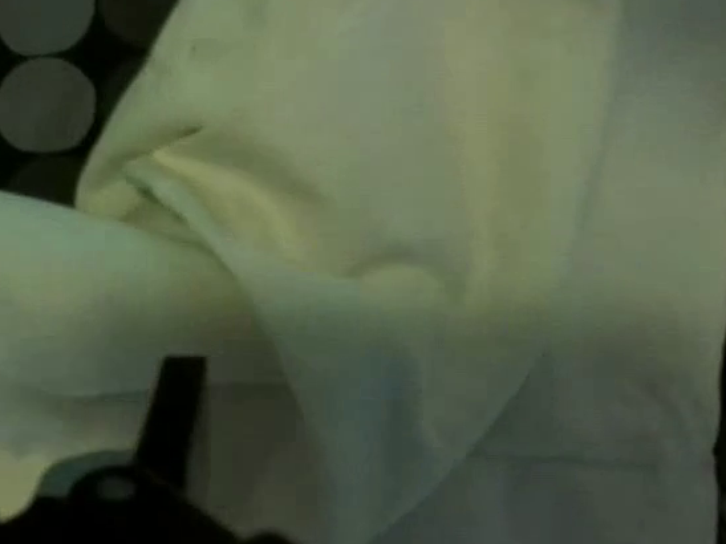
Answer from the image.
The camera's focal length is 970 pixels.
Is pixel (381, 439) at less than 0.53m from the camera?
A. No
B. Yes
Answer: B.
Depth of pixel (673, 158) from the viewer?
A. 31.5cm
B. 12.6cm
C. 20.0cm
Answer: A.
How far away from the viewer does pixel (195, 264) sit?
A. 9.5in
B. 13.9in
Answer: A.
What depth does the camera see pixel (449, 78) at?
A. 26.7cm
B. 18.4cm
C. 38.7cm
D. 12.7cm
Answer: A.
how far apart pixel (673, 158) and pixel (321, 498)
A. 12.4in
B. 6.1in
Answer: B.
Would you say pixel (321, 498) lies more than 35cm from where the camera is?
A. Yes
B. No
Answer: B.
